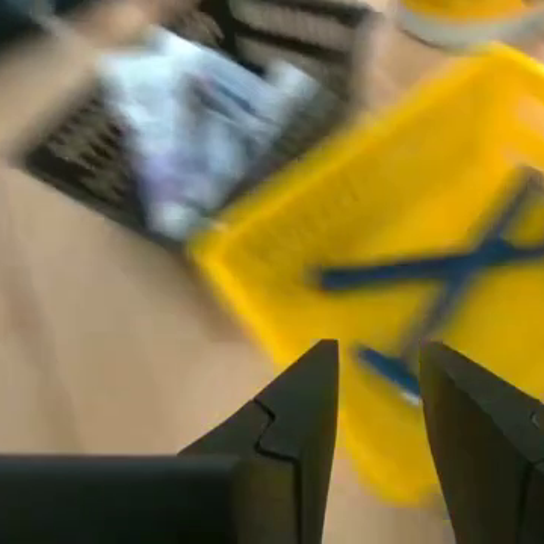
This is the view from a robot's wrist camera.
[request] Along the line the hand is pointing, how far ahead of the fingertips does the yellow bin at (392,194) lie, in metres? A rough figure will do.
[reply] about 0.12 meters
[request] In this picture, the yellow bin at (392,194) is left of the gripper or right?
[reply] right
